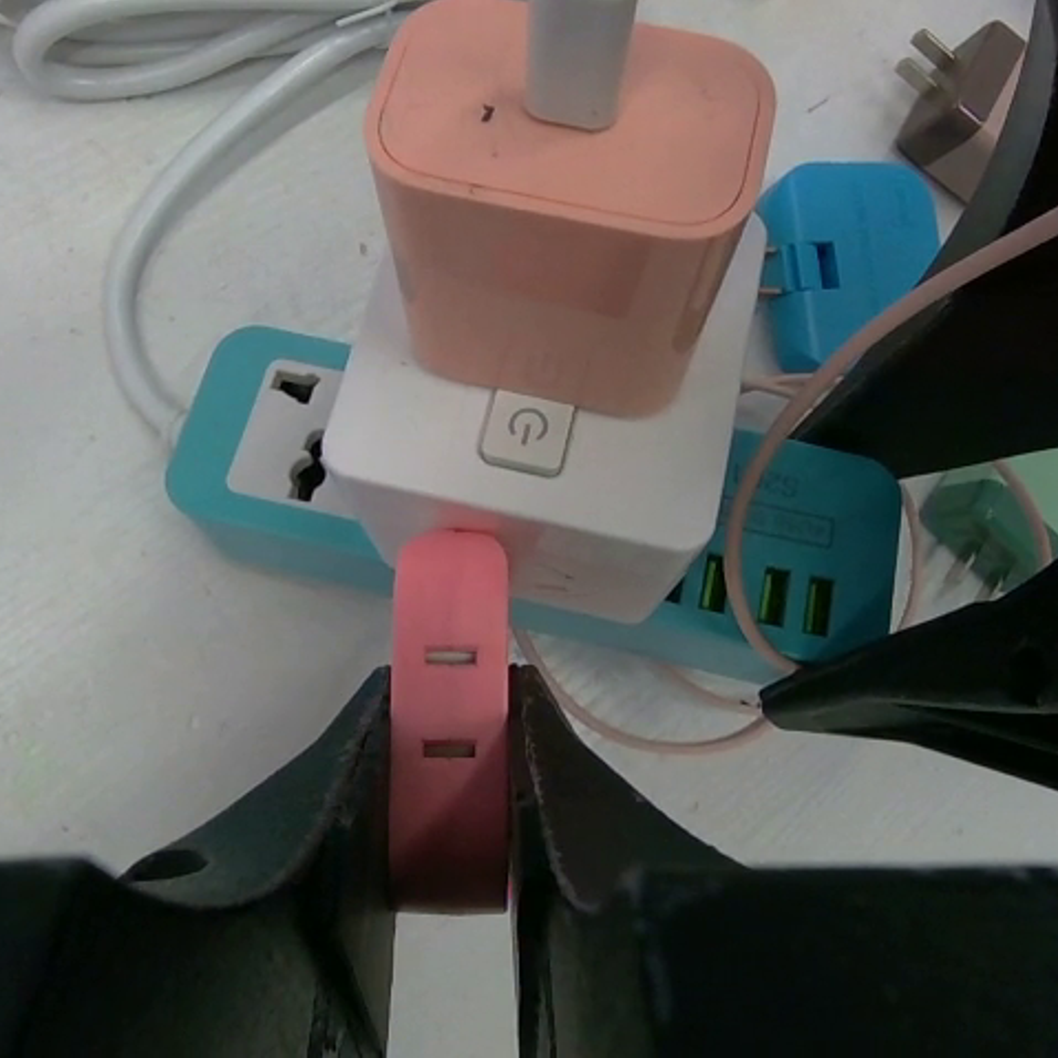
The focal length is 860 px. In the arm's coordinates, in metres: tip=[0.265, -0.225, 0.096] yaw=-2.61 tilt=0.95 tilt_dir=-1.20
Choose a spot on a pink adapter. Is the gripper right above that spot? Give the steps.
Pink adapter: at (562, 252)
Where the gripper would land: (461, 677)
Offset right in the image: about 0.000 m
Offset up in the image: about 0.051 m
Image right, in the arm's axes = (cos(yaw), sin(yaw)) = (cos(-2.61), sin(-2.61)) = (-0.862, -0.507)
Image up, in the arm's axes = (-sin(yaw), cos(yaw)) = (0.507, -0.862)
Move = offset right * image right + offset up * image up = 0.000 * (-0.862, -0.507) + 0.051 * (0.507, -0.862) = (0.026, -0.044) m
Target = tip + move = (0.265, -0.225) + (0.026, -0.044) = (0.291, -0.269) m
Length of the move = sqrt(0.026^2 + (-0.044)^2) = 0.051 m
Lined up (within 0.02 m)? 0.051 >= 0.02, so no
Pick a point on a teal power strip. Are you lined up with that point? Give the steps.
Teal power strip: at (820, 540)
Where the gripper would land: (461, 677)
Offset right in the image: about 0.079 m
Offset up in the image: about 0.026 m
Image right, in the arm's axes = (cos(yaw), sin(yaw)) = (cos(-2.61), sin(-2.61)) = (-0.862, -0.507)
Image up, in the arm's axes = (-sin(yaw), cos(yaw)) = (0.507, -0.862)
Move = offset right * image right + offset up * image up = 0.079 * (-0.862, -0.507) + 0.026 * (0.507, -0.862) = (-0.055, -0.062) m
Target = tip + move = (0.265, -0.225) + (-0.055, -0.062) = (0.210, -0.287) m
Length of the move = sqrt((-0.055)^2 + (-0.062)^2) = 0.083 m
Lined up (within 0.02 m)? 0.083 >= 0.02, so no
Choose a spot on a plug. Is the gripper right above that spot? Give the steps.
Plug: at (953, 124)
Where the gripper would land: (461, 677)
Offset right in the image: about 0.167 m
Offset up in the image: about 0.164 m
Image right, in the arm's axes = (cos(yaw), sin(yaw)) = (cos(-2.61), sin(-2.61)) = (-0.862, -0.507)
Image up, in the arm's axes = (-sin(yaw), cos(yaw)) = (0.507, -0.862)
Move = offset right * image right + offset up * image up = 0.167 * (-0.862, -0.507) + 0.164 * (0.507, -0.862) = (-0.061, -0.226) m
Target = tip + move = (0.265, -0.225) + (-0.061, -0.226) = (0.204, -0.451) m
Length of the move = sqrt((-0.061)^2 + (-0.226)^2) = 0.234 m
Lined up (within 0.02 m)? 0.234 >= 0.02, so no
